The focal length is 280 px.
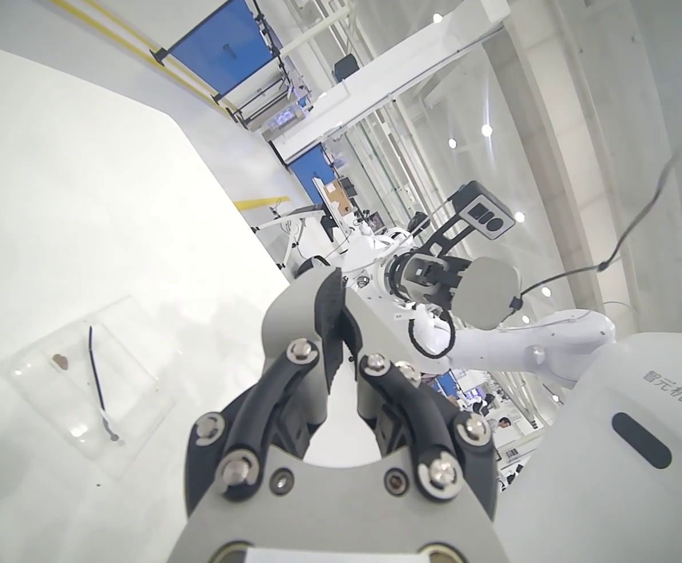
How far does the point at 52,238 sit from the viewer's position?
9.66 inches

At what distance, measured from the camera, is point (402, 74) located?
3943 millimetres

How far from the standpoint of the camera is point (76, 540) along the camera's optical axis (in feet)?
0.48

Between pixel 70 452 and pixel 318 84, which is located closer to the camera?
pixel 70 452

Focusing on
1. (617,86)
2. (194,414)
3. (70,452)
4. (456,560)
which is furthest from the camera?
(617,86)

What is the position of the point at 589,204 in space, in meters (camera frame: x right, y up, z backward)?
(3.104, 0.973, -3.289)

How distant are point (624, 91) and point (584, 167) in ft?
3.07

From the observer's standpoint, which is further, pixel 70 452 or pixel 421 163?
pixel 421 163

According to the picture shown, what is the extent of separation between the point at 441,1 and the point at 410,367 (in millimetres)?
5279

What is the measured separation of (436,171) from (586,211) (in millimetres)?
2883

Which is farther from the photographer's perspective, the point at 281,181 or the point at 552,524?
the point at 281,181

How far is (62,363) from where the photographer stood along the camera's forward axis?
0.20 m

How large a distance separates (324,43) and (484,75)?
2.75 metres

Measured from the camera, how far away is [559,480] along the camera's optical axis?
309 mm

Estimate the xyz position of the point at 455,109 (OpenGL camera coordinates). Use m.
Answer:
(1.949, 2.948, -4.665)

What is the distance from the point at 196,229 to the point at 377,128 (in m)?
6.09

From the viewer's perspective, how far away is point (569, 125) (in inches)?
118.69

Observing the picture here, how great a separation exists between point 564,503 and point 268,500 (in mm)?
423

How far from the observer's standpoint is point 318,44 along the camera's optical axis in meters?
4.67

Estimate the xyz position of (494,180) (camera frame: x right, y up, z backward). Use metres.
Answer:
(2.679, 1.779, -4.780)

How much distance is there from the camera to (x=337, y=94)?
4443 mm

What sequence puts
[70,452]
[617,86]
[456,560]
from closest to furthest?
[456,560]
[70,452]
[617,86]

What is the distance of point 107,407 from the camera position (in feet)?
0.70
